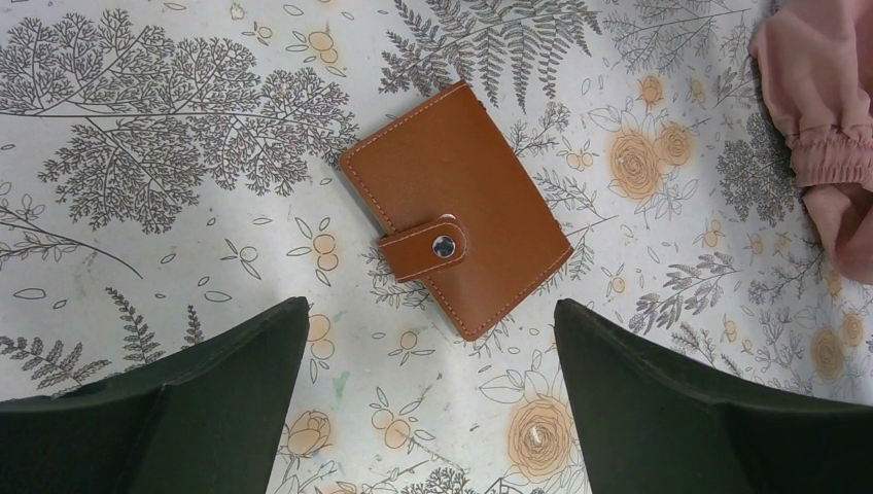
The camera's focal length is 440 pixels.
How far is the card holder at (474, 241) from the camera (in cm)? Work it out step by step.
Physical size ≈ 10.3 cm
Edge pixels: (394, 121), (514, 307)
Size in the image = √((514 − 394)² + (307 − 121)²) = 221 px
Distance = focal length × physical size ÷ size in the image = 440 × 10.3 ÷ 221 = 20.5 cm
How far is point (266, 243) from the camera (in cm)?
18.7
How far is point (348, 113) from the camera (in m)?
0.208
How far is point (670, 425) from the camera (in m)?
0.077
